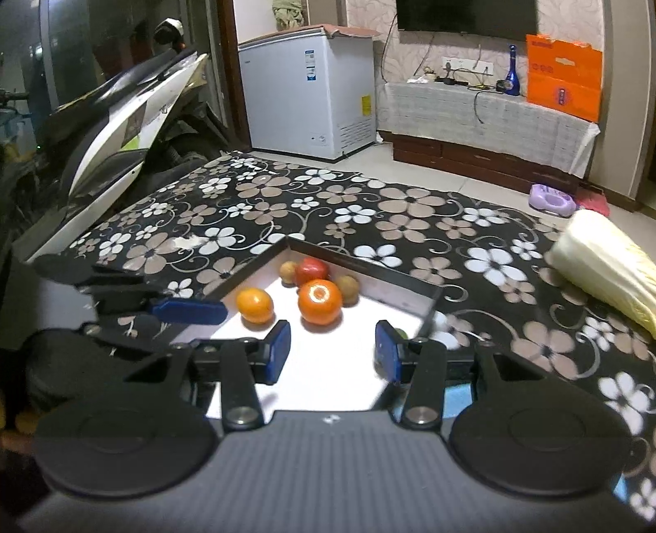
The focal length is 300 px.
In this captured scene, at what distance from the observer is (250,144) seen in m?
2.193

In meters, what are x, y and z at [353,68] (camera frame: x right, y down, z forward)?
(0.156, -1.240, 1.627)

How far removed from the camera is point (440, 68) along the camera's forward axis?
160.7 cm

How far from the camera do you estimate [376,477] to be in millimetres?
43

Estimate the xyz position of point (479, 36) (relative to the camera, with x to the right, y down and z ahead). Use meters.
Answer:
(0.929, -1.403, 1.303)

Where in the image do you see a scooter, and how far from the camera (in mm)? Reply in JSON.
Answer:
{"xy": [122, 122], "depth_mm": 802}

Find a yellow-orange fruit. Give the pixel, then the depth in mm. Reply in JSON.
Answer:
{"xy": [255, 306], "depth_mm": 266}

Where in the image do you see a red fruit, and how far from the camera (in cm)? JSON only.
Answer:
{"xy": [313, 271], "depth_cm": 29.2}

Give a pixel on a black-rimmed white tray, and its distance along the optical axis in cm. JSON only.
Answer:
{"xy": [359, 266], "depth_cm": 28.3}

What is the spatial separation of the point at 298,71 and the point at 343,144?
0.564 metres

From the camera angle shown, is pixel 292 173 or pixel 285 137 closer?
pixel 292 173

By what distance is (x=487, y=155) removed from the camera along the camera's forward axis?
4.630 ft

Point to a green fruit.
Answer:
(401, 332)

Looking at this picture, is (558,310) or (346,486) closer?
(346,486)

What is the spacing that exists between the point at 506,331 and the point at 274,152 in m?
2.141

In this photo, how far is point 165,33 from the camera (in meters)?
0.862

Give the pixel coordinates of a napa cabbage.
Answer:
(608,266)

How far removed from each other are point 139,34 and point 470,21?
256.4 cm

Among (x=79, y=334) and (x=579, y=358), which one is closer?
(x=79, y=334)

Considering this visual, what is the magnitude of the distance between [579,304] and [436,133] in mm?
1544

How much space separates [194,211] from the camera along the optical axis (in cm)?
49.2

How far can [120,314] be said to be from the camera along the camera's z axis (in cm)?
16.2

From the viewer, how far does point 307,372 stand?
9.30 inches
